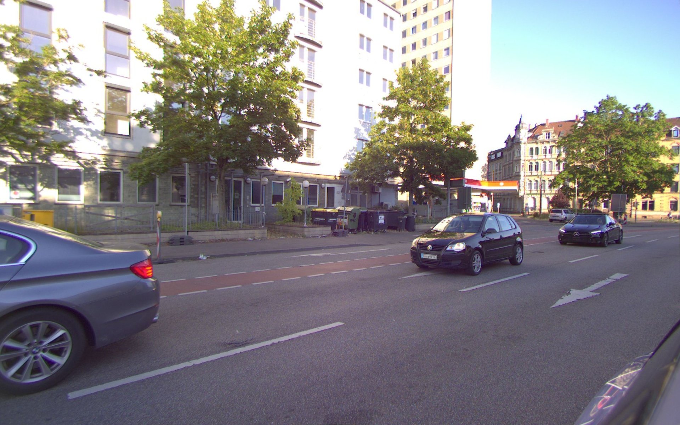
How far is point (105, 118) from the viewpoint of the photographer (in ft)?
64.7

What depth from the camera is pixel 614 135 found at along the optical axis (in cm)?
5301

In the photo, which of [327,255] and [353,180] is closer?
[327,255]

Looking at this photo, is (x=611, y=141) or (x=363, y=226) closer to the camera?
(x=363, y=226)

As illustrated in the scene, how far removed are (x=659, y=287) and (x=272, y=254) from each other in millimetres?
10005

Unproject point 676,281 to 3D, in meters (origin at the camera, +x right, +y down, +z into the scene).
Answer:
(7.21, 1.48, 7.43)

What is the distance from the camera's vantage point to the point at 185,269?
350 inches

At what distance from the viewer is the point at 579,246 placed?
48.0ft

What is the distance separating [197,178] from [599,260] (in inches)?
725

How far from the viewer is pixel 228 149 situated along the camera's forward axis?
1580 cm

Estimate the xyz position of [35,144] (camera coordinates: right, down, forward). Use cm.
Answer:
(-1045, -215, 1224)

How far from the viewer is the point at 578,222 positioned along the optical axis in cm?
1616

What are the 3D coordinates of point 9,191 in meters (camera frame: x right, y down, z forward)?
(-13.56, -0.70, 14.60)

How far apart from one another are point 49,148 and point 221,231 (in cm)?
674

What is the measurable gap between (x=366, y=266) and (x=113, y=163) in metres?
14.3

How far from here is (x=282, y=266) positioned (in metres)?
9.23

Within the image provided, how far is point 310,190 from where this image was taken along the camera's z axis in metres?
25.5

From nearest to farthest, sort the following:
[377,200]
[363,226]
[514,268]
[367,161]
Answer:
1. [514,268]
2. [363,226]
3. [367,161]
4. [377,200]

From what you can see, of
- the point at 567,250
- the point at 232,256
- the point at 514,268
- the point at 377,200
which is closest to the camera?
the point at 514,268

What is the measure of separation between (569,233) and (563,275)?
9.58m

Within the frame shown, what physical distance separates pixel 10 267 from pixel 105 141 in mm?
16692

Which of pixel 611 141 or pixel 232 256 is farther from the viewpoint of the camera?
pixel 611 141

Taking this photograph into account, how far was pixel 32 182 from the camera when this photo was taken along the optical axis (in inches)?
595
